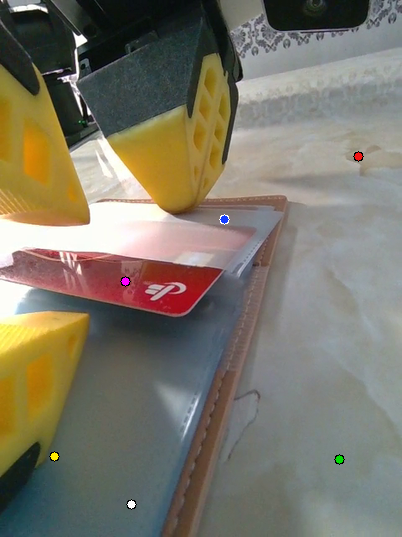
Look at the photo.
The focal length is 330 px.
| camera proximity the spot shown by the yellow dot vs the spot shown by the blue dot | the spot shown by the yellow dot |
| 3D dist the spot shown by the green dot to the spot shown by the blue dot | 9.7 centimetres |
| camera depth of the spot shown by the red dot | 18.1 centimetres |
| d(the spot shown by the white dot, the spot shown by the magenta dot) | 5.3 centimetres |
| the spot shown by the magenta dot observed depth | 9.5 centimetres |
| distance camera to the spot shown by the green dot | 6.0 centimetres |
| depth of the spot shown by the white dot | 6.1 centimetres |
